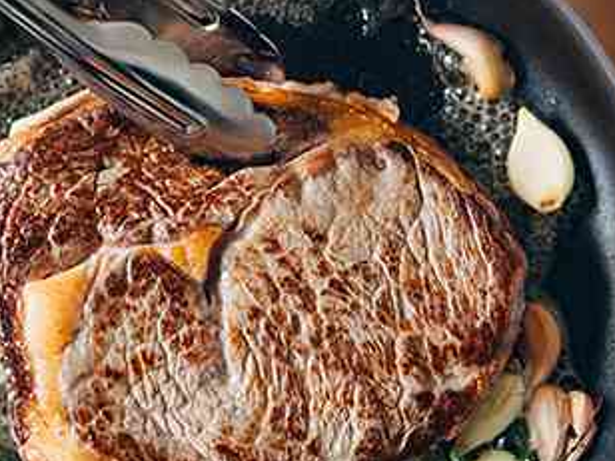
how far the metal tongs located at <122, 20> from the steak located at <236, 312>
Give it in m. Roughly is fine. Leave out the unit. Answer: 0.09
